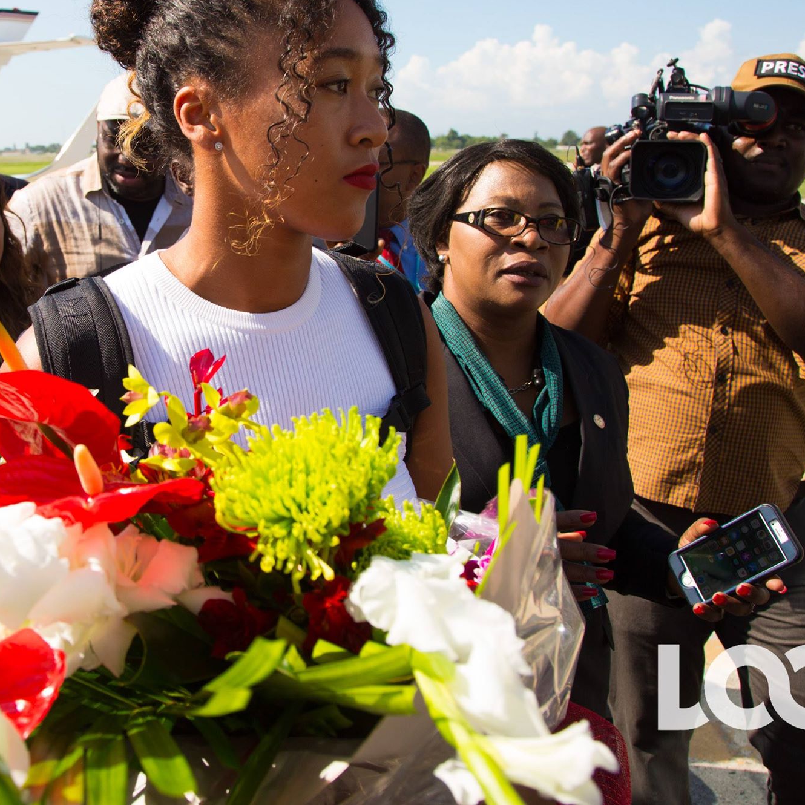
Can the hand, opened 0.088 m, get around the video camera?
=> no
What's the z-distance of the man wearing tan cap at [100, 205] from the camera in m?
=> 2.32
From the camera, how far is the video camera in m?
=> 1.83
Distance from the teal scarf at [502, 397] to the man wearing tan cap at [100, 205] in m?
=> 1.08
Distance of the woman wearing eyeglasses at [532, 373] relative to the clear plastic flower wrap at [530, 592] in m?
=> 0.77
